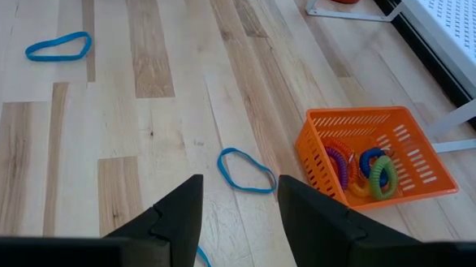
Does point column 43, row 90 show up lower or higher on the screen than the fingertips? Point column 43, row 90 is higher in the photo.
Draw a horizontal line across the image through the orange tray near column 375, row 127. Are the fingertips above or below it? The fingertips appear below the orange tray near column 375, row 127 in the image.
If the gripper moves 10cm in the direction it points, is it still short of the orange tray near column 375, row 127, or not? yes
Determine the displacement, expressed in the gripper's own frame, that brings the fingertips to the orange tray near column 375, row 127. The gripper should go 19.7cm to the right, 4.8cm down and 23.2cm forward.
